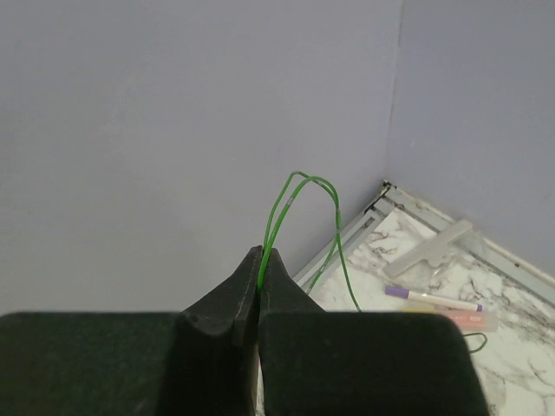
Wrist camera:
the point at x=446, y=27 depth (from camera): 34.0cm
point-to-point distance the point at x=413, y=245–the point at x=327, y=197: 15.5cm
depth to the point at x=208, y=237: 34.5cm
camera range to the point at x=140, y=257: 29.4cm
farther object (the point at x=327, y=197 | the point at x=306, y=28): the point at x=327, y=197
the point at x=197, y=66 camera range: 23.0cm
